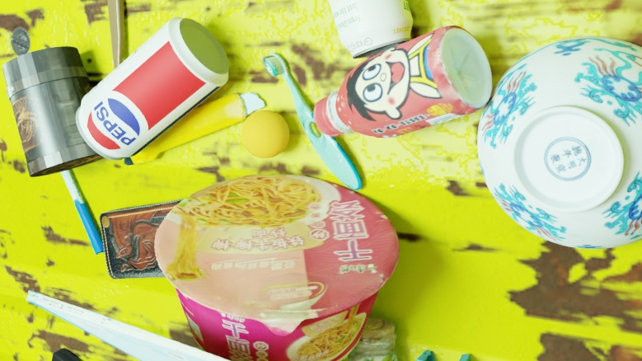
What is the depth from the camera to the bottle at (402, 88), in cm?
55.0
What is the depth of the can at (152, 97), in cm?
65.7
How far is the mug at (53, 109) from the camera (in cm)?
74.2
